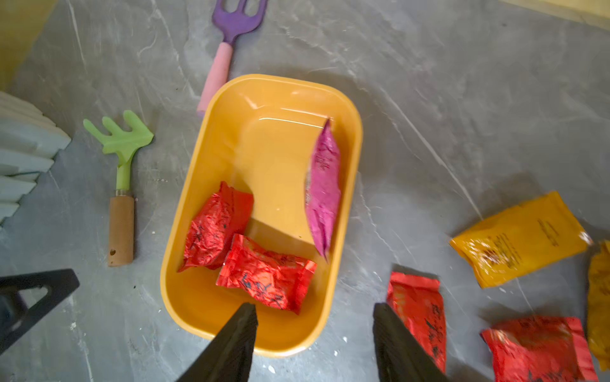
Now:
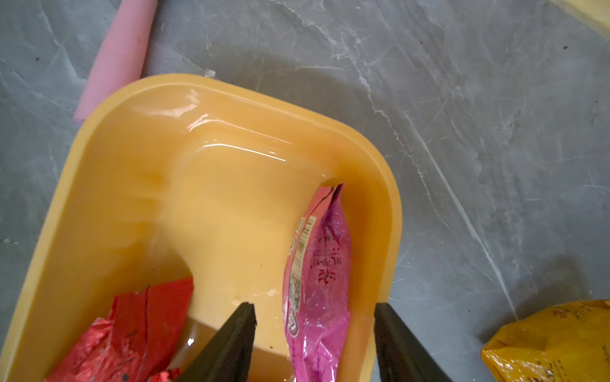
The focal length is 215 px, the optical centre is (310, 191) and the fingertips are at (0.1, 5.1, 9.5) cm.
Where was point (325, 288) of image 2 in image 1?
[323, 172]
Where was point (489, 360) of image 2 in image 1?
[456, 246]
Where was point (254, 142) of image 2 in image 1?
[284, 114]
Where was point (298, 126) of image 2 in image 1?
[307, 95]
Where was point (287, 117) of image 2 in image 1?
[301, 87]
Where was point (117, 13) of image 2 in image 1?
[214, 59]
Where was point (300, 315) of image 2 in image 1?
[311, 188]
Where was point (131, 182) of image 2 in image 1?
[224, 137]
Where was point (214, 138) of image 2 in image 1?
[264, 114]
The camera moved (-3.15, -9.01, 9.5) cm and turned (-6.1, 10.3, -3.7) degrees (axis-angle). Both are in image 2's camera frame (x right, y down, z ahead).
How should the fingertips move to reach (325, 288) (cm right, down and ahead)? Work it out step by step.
Same point in image 1: (323, 172)
Lens distortion: small
With the camera's turn undone = (323, 172) rotated by (6.1, -10.3, 3.7) degrees = (286, 148)
Disparity in y = 148 - 288 = -140 px
Pixels from centre = 148 - 191 = -43 px
Depth = (focal length * move down - pixels from centre * move ahead) / disparity = (215 * (-9.01) - (-43) * 9.5) / (-140) = (-1937.15 - (-408.5)) / (-140) = -1528.65 / (-140) = 10.9 cm
Right of the camera ≈ 0.8 cm
Down from the camera ≈ 4.6 cm
From the fingertips = (right, down, depth) - fingertips = (0.8, 4.6, 10.9) - (0.1, 5.1, 9.5) = (0.7, -0.5, 1.4) cm
If I closed now, would that point be between the fingertips? maybe
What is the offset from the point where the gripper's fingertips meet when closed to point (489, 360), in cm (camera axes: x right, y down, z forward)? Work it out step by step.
Same point in image 1: (456, 246)
Lens distortion: small
With the camera's turn undone = (456, 246) rotated by (6.1, -10.3, 3.7) degrees = (400, 225)
Disparity in y = 225 - 360 = -135 px
Pixels from centre = 225 - 191 = 34 px
Depth = (focal length * move down - pixels from centre * move ahead) / disparity = (215 * (-9.01) - 34 * 9.5) / (-135) = (-1937.15 - 323) / (-135) = -2260.15 / (-135) = 16.7 cm
Right of the camera ≈ 13.9 cm
Down from the camera ≈ 12.3 cm
From the fingertips = (right, down, depth) - fingertips = (13.9, 12.3, 16.7) - (0.1, 5.1, 9.5) = (13.8, 7.2, 7.2) cm
If I closed now, would that point be between the fingertips? no
